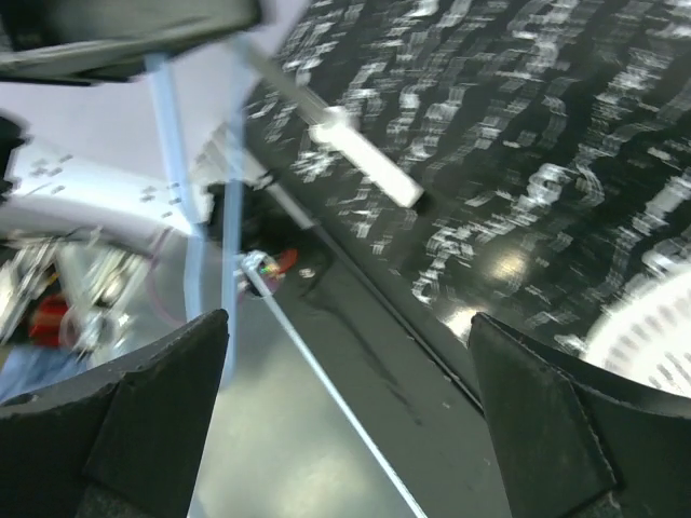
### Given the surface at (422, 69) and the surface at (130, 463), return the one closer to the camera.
The surface at (130, 463)

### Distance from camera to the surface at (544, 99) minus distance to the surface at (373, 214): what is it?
-4.0 inches

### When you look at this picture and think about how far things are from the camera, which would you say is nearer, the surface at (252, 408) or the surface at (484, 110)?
The surface at (484, 110)

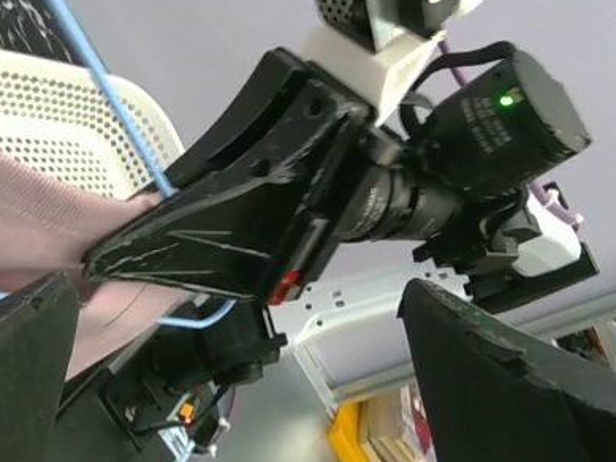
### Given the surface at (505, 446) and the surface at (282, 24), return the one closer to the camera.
The surface at (505, 446)

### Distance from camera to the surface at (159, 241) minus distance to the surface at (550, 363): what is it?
5.8 inches

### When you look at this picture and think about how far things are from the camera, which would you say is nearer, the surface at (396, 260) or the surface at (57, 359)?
The surface at (57, 359)

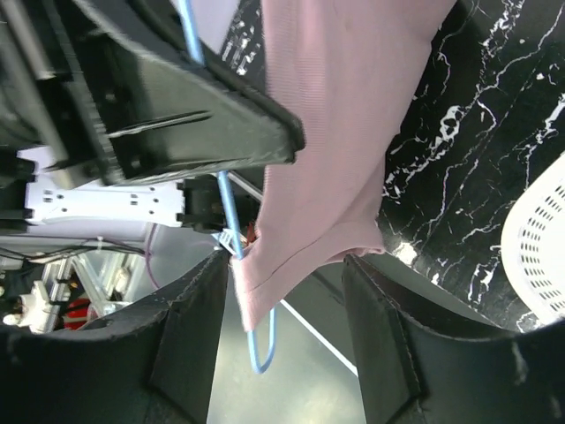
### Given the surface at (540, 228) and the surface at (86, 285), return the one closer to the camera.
The surface at (540, 228)

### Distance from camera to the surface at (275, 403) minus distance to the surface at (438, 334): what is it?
19.3 inches

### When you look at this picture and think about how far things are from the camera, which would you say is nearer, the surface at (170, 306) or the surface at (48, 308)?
The surface at (170, 306)

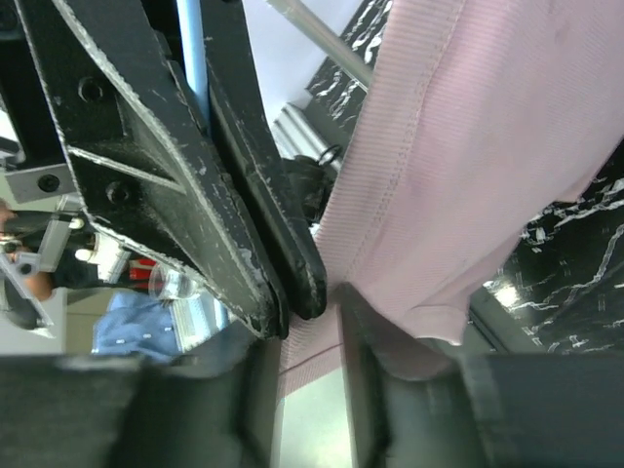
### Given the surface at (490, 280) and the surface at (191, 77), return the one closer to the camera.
The surface at (191, 77)

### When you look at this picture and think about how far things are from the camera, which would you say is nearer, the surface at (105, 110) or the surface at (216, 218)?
The surface at (216, 218)

